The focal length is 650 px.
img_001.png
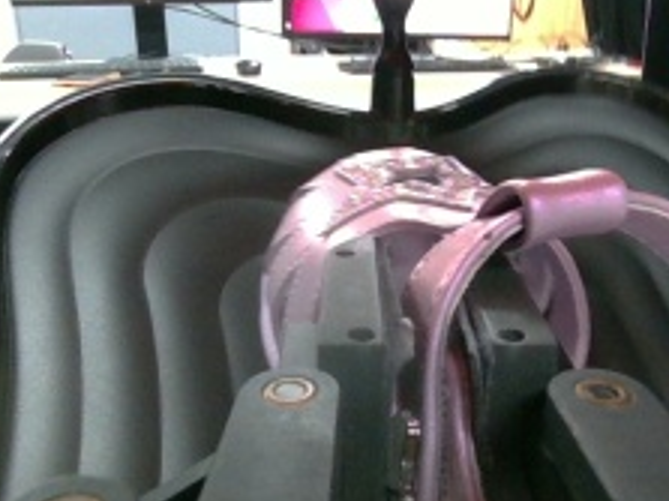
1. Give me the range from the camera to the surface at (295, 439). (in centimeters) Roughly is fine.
6
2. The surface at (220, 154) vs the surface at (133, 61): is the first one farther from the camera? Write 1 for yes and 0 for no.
0
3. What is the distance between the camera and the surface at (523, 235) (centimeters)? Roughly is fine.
9
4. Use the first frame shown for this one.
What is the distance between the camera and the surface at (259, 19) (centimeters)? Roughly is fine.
169
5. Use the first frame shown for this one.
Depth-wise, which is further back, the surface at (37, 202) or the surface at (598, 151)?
surface at (598, 151)
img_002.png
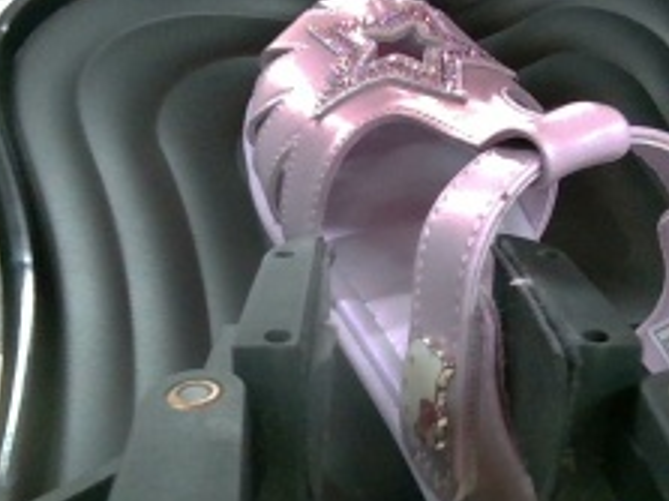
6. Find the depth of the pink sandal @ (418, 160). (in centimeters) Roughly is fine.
16
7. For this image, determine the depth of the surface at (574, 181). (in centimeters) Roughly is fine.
20
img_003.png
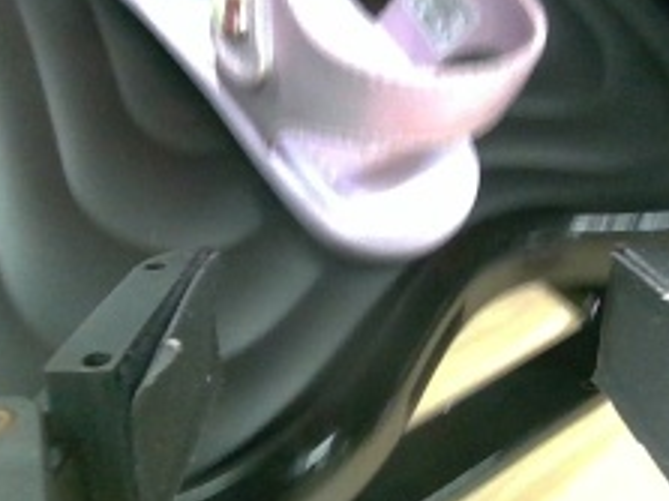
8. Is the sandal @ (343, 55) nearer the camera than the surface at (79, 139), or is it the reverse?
sandal @ (343, 55)
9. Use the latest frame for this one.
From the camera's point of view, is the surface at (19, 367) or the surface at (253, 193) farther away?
surface at (253, 193)
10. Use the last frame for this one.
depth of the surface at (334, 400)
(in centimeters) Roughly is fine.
14
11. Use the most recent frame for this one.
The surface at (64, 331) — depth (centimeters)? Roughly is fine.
15
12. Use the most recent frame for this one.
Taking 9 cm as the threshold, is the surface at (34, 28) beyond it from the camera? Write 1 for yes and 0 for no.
1
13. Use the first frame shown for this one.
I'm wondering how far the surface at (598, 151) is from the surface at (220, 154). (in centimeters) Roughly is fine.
15
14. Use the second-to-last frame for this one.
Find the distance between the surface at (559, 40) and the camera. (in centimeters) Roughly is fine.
24
